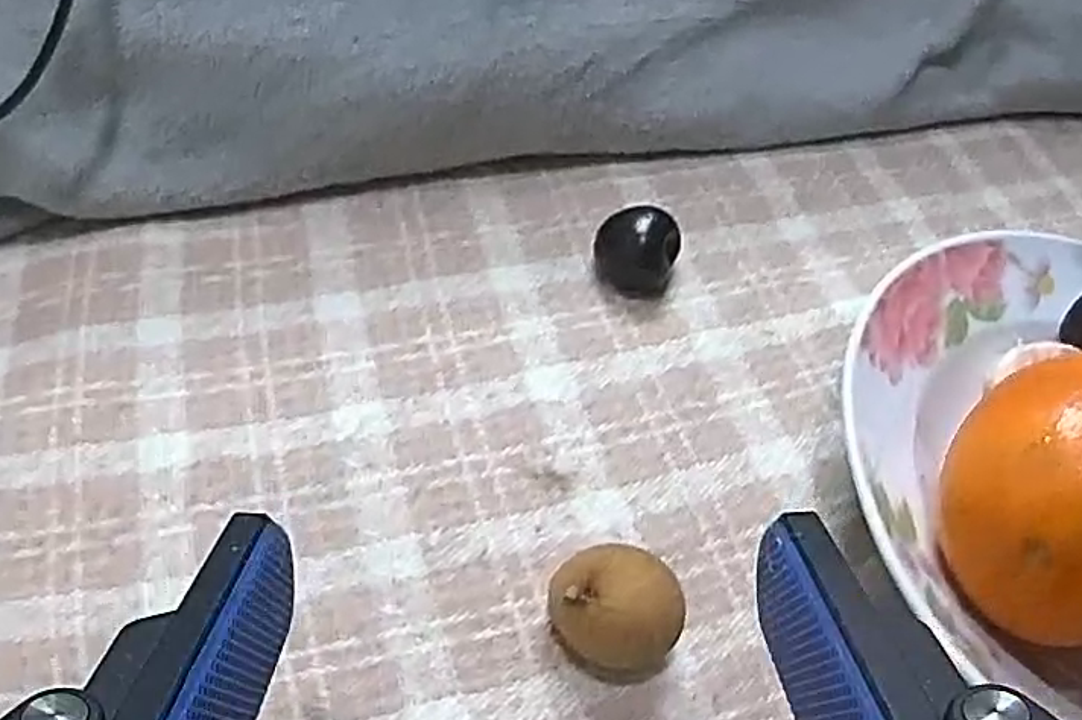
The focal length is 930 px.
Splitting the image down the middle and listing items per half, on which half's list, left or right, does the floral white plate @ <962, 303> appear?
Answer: right
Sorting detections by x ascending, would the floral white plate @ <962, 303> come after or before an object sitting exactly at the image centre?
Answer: after
